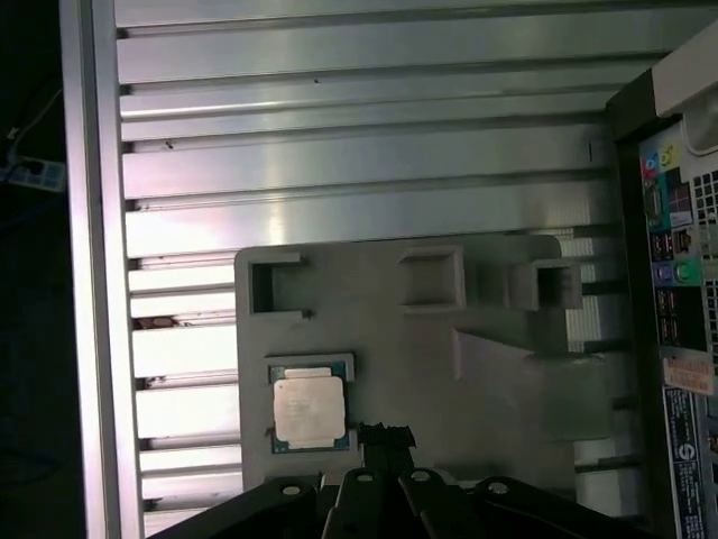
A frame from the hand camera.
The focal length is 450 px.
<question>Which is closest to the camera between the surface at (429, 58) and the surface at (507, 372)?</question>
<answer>the surface at (507, 372)</answer>
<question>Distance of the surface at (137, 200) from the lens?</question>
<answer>0.298 m</answer>
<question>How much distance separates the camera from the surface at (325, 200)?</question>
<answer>0.298 m</answer>
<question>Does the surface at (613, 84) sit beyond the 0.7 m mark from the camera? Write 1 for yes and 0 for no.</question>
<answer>0</answer>
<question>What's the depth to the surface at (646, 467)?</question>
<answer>0.285 m</answer>
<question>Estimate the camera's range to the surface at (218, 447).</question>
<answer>0.292 m</answer>
